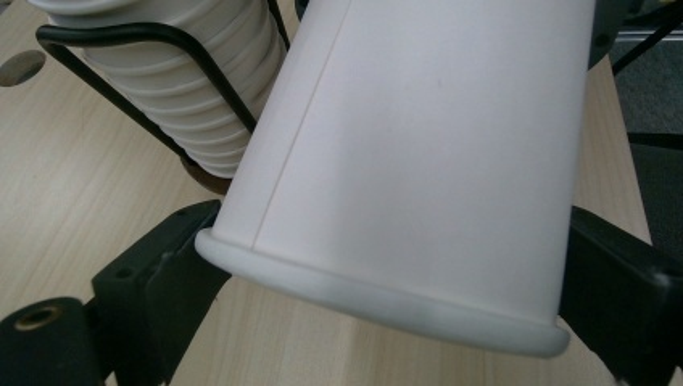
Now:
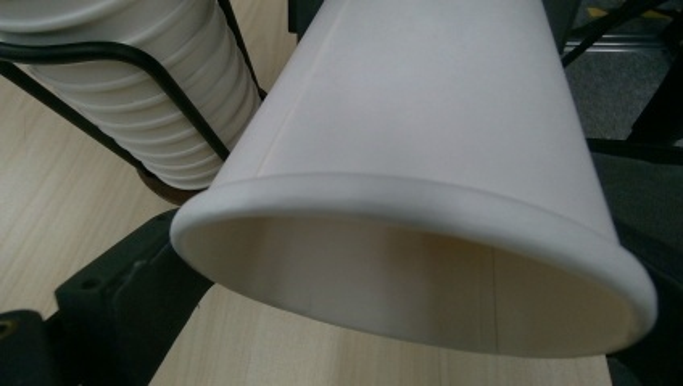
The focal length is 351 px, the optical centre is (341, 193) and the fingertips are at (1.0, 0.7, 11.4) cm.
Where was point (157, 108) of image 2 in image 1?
[199, 92]
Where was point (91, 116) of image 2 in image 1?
[138, 102]
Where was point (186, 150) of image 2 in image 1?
[226, 137]
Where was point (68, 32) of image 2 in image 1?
[116, 13]
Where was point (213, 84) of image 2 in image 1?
[254, 68]
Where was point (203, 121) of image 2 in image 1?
[244, 107]
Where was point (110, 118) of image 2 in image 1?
[155, 103]
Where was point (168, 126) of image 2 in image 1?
[209, 111]
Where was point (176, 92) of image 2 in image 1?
[218, 76]
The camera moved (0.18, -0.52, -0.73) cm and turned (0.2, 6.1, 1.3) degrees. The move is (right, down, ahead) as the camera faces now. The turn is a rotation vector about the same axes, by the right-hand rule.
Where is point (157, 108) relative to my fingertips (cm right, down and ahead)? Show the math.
Match in image 1: (199, 92)
Lens distortion: small
Corrected for the turn = (199, 92) rotated by (-0.2, -6.1, -1.3) degrees = (151, 92)
Parallax in y = 92 − 108 = -16 px
Pixels from centre = 92 − 193 = -101 px
Depth = (focal length × move down − pixels from centre × move ahead) / parallax = (351 × (-0.52) − (-101) × (-0.73)) / (-16) = (-182.52 − 73.73) / (-16) = -256.25 / (-16) = 16.0 cm
Right of the camera ≈ -8.5 cm
Down from the camera ≈ -3.9 cm
From the fingertips = (right, down, depth) − fingertips = (-8.5, -3.9, 16.0) − (1.0, 0.7, 11.4) = (-9.5, -4.6, 4.6) cm
Between the fingers? no
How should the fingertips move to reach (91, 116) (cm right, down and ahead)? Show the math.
Match in image 1: (138, 102)
Lens distortion: small
Corrected for the turn = (138, 102) rotated by (-0.2, -6.1, -1.3) degrees = (83, 102)
Parallax in y = 102 − 116 = -14 px
Pixels from centre = 102 − 193 = -91 px
Depth = (focal length × move down − pixels from centre × move ahead) / parallax = (351 × (-0.52) − (-91) × (-0.73)) / (-14) = (-182.52 − 66.43) / (-14) = -248.95 / (-14) = 17.8 cm
Right of the camera ≈ -12.9 cm
Down from the camera ≈ -3.9 cm
From the fingertips = (right, down, depth) − fingertips = (-12.9, -3.9, 17.8) − (1.0, 0.7, 11.4) = (-13.9, -4.6, 6.4) cm
Between the fingers? no
